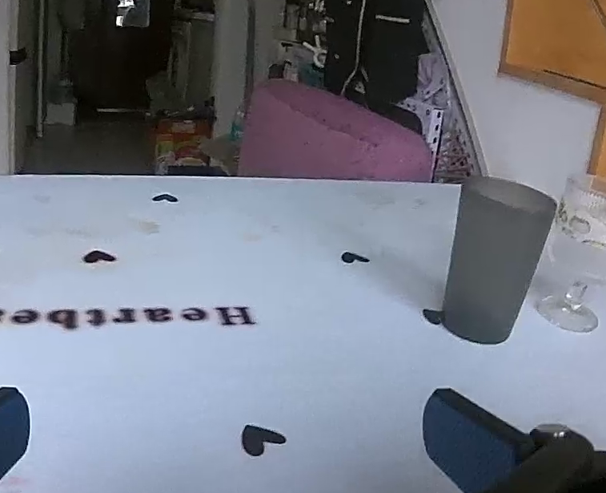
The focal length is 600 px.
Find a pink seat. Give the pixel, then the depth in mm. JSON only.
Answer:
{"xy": [332, 143], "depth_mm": 1160}

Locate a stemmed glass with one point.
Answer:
(592, 251)

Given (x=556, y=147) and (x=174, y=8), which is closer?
(x=556, y=147)

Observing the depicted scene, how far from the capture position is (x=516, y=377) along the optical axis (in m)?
0.400

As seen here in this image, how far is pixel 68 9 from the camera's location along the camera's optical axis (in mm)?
4078

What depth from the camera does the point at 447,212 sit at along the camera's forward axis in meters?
0.740

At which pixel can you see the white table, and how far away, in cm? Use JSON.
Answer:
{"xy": [196, 375], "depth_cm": 35.3}

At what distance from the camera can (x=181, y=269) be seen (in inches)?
19.27

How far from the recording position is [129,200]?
2.056 feet

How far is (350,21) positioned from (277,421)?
1.138 meters

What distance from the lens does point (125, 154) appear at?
11.311ft

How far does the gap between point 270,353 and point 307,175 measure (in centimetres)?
88.3

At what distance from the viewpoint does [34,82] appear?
328.7 centimetres

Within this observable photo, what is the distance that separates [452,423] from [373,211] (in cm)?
58.5

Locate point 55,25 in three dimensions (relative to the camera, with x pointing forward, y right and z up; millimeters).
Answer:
(3888, -1769, 1635)

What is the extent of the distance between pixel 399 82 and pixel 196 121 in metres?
2.043

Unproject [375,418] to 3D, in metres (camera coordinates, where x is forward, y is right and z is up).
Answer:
(0.340, 0.044, -0.100)

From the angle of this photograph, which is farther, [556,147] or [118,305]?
[556,147]

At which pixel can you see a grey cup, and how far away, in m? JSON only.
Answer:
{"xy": [496, 263], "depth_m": 0.413}

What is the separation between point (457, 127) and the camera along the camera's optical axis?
103.9 cm
